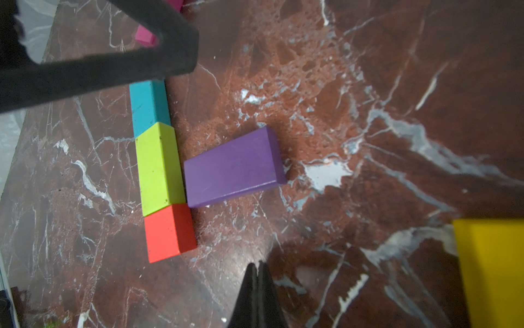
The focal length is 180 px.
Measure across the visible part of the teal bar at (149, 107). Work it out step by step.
True size ~ 3.2 cm
Endpoints: (131, 111), (167, 105)
Size in pixels = sqrt((167 - 131)**2 + (111 - 105)**2) = 36 px
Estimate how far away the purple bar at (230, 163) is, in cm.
9.5
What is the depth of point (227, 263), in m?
0.113
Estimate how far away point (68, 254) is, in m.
0.210
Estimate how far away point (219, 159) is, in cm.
10.7
